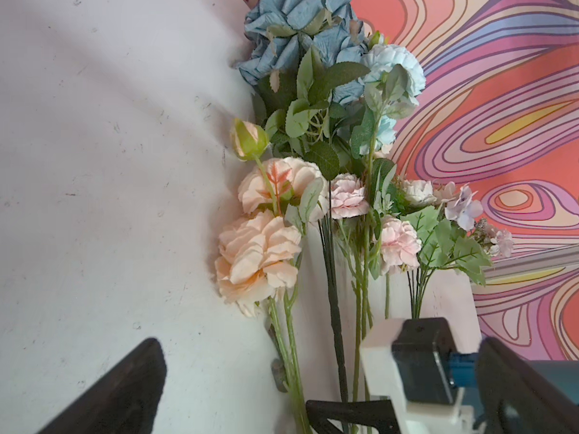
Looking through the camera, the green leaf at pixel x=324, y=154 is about 11.9 in away.
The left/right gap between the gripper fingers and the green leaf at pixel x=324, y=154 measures 0.3 in right.
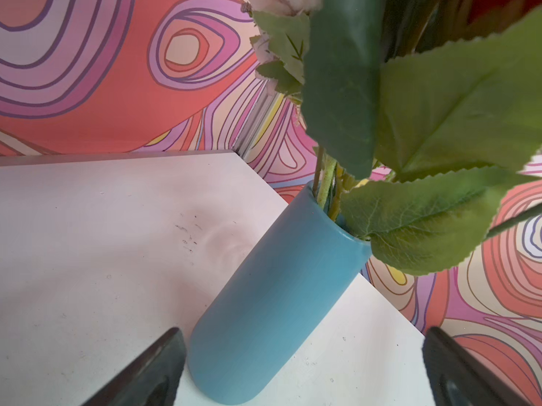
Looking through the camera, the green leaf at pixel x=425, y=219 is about 5.1 in away.
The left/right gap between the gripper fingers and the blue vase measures 0.5 in left.
